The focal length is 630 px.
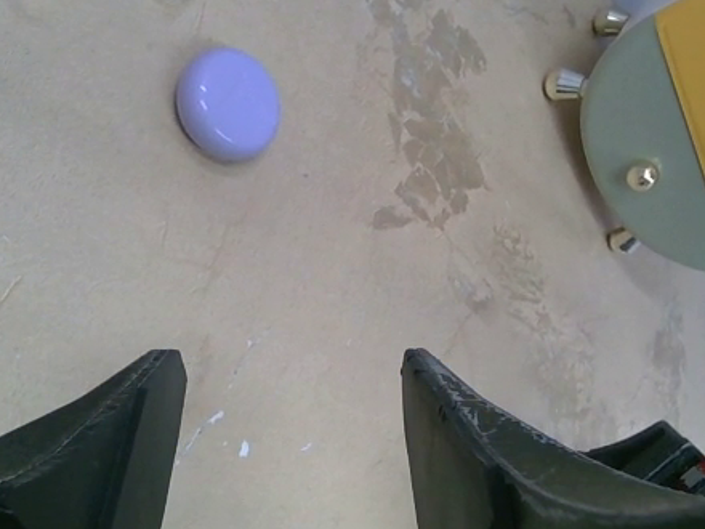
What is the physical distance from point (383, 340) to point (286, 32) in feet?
0.568

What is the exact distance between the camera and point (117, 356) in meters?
0.245

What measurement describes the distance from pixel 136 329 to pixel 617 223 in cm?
46.1

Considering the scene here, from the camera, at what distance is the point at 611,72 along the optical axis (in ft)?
1.454

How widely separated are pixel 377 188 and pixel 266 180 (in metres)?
0.078

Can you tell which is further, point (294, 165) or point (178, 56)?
point (294, 165)

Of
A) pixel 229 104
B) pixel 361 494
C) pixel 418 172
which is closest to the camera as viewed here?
pixel 229 104

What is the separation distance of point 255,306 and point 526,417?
245mm

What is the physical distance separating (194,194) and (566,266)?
33.3 cm

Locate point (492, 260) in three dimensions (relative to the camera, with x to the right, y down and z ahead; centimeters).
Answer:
(9.5, -0.3, 43.2)

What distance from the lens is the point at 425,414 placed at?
4.62 inches

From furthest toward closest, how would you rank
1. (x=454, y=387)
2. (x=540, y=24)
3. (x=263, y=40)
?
(x=540, y=24)
(x=263, y=40)
(x=454, y=387)

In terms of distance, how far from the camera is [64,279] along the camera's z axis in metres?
0.232

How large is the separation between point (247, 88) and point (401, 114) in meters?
0.129

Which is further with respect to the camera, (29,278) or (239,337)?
(239,337)

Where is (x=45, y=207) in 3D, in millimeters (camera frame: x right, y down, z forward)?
(-116, -22, 229)

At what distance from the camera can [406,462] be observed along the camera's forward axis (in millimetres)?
358

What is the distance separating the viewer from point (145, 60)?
261mm

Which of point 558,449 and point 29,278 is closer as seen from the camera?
point 558,449

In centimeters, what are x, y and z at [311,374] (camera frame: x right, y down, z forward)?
(-2.1, 5.5, 31.4)

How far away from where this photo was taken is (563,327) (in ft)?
1.617

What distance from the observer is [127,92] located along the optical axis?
25.5 cm

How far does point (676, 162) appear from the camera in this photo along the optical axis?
0.456 m
